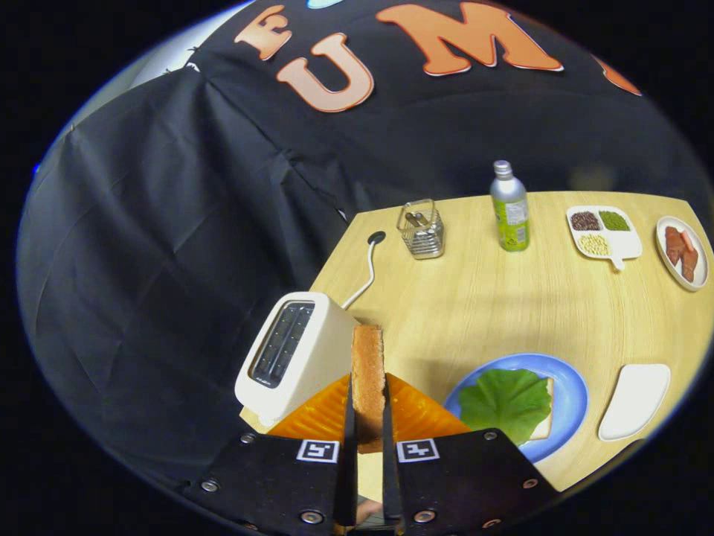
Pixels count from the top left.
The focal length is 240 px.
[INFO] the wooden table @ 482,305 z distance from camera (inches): 14.2
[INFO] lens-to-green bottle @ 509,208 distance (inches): 12.6
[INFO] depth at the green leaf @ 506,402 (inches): 8.4
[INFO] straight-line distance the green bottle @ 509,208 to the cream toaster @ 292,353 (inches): 15.8
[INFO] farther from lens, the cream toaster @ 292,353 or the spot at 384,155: spot at 384,155
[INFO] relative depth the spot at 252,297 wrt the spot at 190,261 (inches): 6.8
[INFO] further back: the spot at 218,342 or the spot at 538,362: spot at 218,342
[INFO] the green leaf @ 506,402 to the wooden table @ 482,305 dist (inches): 7.5
